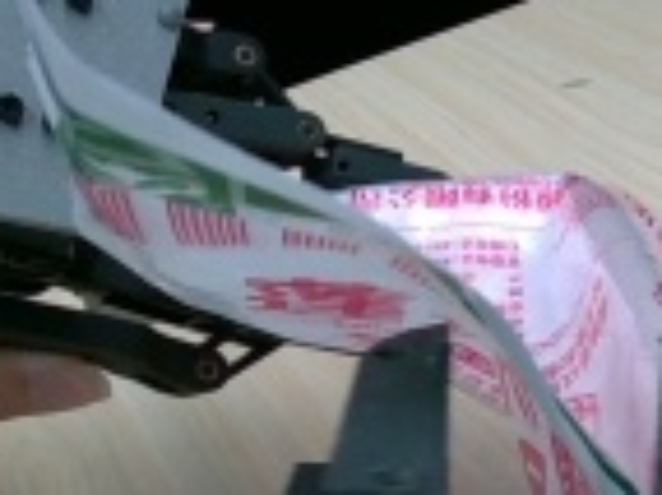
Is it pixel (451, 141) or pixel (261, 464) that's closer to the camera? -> pixel (261, 464)
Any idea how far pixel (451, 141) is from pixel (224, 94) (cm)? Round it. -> 26
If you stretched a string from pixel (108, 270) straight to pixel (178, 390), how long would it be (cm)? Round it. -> 3
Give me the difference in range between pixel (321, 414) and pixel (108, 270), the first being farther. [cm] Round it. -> 13
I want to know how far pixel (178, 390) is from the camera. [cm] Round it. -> 23
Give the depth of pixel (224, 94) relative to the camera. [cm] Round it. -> 25
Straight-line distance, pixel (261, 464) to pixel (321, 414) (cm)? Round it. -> 3
